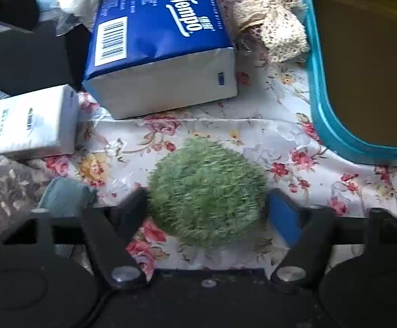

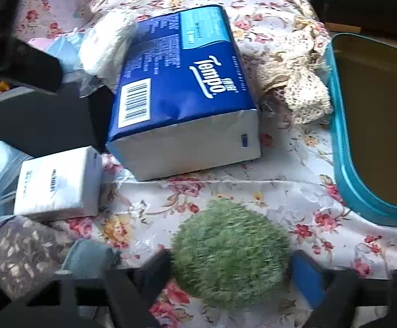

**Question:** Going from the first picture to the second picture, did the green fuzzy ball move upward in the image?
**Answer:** no

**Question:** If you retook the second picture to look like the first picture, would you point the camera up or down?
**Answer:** down

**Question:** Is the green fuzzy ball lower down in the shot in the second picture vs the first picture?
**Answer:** yes

